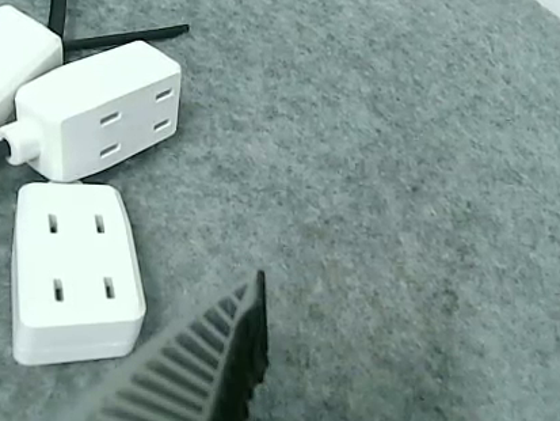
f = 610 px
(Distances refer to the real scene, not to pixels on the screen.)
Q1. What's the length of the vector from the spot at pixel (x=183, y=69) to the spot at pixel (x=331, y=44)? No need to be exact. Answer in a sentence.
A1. I'd say 8 centimetres.

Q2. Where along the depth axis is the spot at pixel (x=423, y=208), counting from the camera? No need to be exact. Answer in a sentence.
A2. It's about 26 centimetres away.

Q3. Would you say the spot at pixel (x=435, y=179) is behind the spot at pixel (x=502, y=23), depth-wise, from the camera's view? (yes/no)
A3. No.

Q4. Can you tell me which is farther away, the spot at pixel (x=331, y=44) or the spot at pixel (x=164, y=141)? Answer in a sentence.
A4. The spot at pixel (x=331, y=44) is the more distant one.

